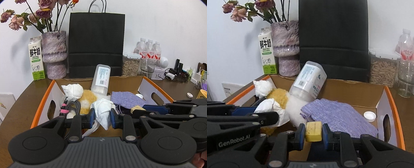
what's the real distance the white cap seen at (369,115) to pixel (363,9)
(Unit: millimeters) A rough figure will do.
312

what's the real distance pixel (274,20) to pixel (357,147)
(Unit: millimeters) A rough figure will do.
569

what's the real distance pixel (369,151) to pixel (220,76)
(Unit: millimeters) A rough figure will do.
1350

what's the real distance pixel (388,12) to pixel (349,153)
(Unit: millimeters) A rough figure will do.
536

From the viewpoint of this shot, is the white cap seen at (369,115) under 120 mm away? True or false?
false

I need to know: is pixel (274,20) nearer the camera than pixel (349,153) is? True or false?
false

